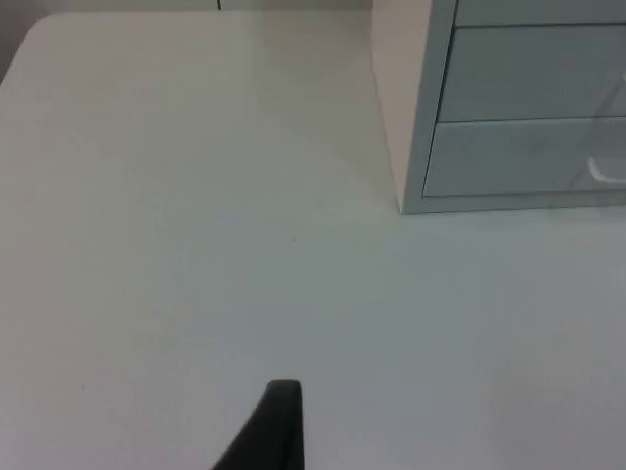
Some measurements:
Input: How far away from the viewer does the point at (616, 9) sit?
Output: 39.3 cm.
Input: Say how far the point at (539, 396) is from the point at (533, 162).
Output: 17.8 cm.
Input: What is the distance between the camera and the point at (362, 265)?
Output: 49.6 cm.
